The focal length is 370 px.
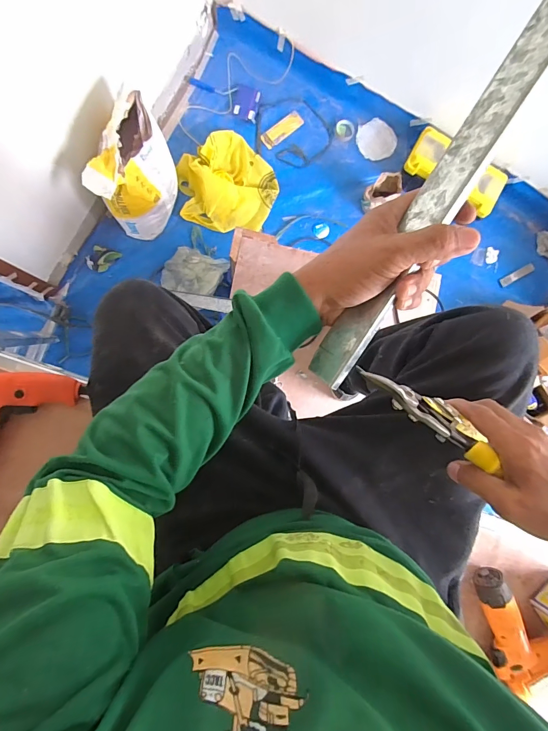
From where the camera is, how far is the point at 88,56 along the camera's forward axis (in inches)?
42.65

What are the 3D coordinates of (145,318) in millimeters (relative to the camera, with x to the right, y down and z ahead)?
(-174, -63, 503)

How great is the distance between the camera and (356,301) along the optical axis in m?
0.310

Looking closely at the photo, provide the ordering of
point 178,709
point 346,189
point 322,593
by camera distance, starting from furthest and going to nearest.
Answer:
point 346,189, point 322,593, point 178,709

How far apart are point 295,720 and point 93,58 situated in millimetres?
1524

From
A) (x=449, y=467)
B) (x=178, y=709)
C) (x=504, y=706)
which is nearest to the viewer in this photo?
(x=178, y=709)

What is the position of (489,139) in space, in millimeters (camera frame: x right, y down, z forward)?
(165, -172, 283)

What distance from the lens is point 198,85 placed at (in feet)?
4.926

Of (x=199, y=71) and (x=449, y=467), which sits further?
(x=199, y=71)

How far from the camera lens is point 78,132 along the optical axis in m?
1.113

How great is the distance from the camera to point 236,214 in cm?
150.3

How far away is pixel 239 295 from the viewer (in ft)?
1.034

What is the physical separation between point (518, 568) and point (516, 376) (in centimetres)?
39.8

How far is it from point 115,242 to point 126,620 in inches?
58.98

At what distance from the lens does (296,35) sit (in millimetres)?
1414

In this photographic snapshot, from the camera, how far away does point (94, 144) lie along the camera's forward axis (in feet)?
3.875

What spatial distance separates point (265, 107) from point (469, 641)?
1770 millimetres

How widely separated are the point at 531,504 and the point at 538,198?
1779 mm

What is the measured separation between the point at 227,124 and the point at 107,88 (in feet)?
1.711

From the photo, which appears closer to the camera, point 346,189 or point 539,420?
point 539,420

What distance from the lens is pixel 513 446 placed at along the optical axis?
340 mm

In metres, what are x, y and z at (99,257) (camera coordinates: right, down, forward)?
(-0.675, -0.416, 1.431)

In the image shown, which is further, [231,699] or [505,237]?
[505,237]
